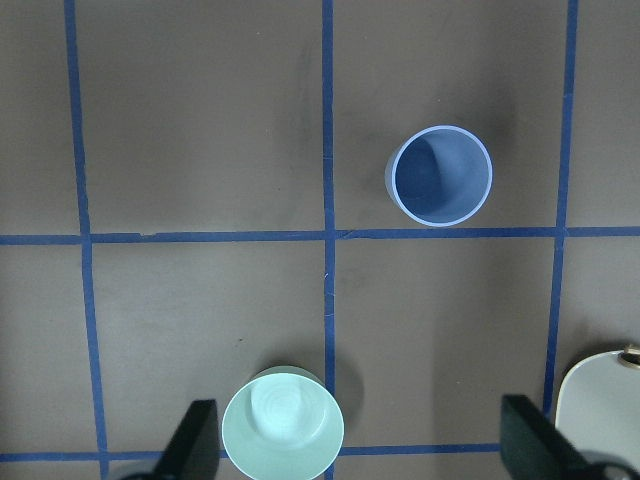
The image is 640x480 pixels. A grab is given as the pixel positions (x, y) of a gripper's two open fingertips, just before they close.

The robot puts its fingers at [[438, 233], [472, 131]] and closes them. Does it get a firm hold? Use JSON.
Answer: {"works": true}

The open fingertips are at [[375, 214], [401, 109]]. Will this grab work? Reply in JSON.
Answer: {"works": false, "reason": "slips"}

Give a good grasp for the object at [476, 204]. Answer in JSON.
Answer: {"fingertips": [[428, 230], [438, 120]]}

